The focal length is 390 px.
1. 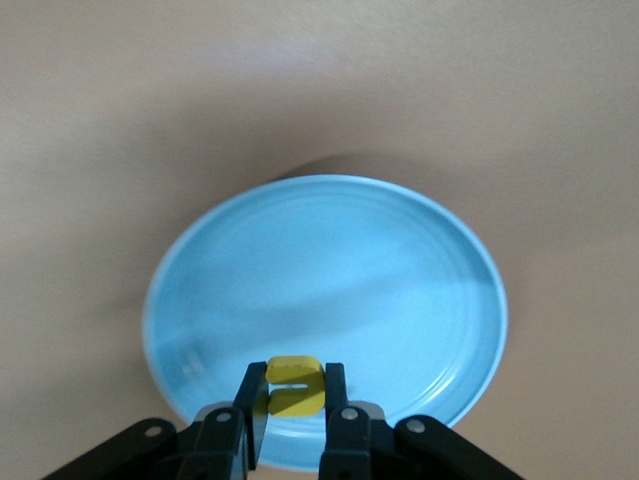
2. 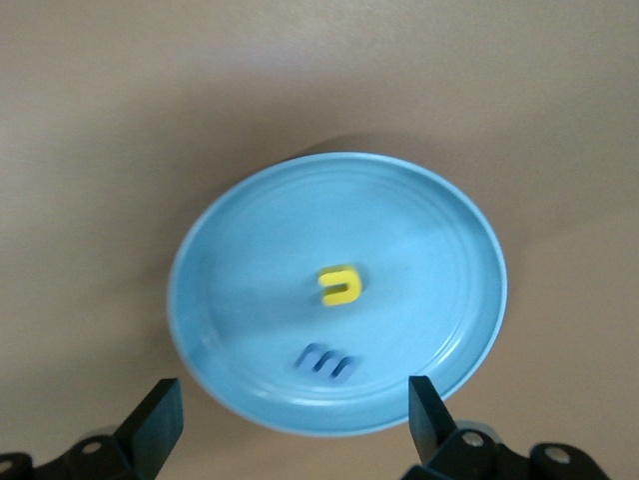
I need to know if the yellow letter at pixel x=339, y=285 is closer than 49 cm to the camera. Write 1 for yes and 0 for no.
1
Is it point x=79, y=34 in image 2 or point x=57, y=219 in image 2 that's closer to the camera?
Looks like point x=79, y=34 in image 2.
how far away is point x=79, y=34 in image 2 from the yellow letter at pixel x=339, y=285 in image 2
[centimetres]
They're about 18.8 cm apart.
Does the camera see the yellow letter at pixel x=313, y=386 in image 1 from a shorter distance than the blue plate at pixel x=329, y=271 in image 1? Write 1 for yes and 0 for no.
1
